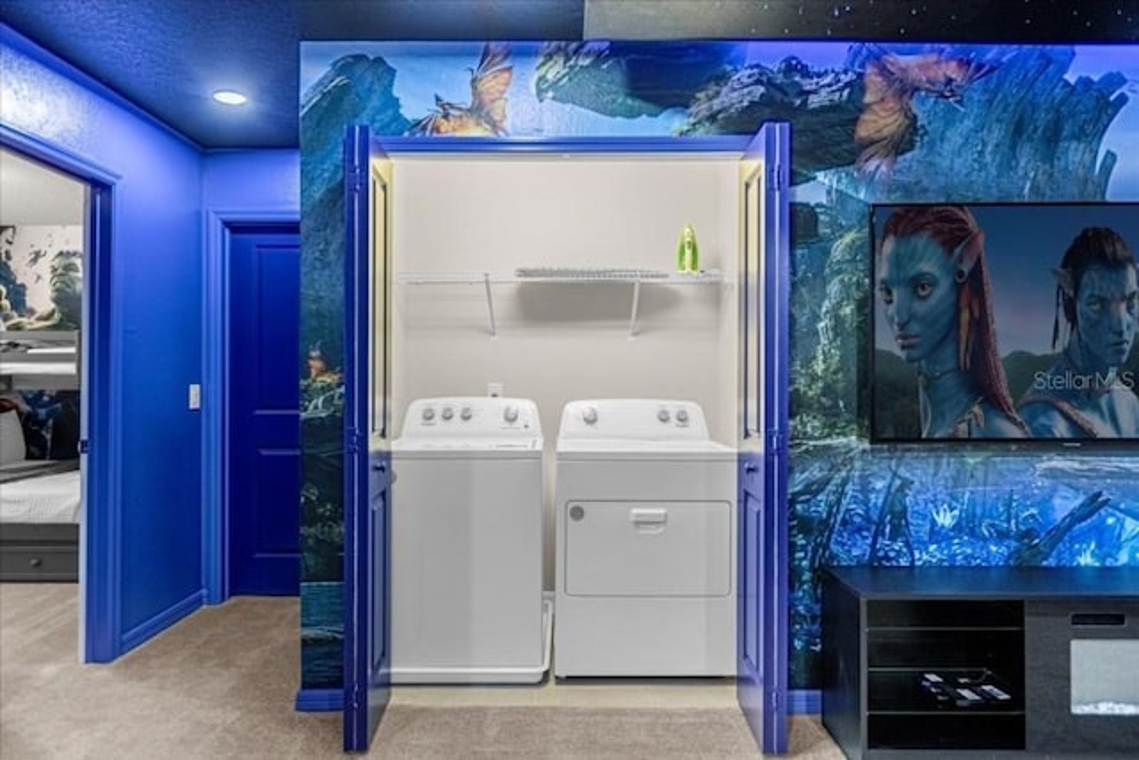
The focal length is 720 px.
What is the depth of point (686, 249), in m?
3.209
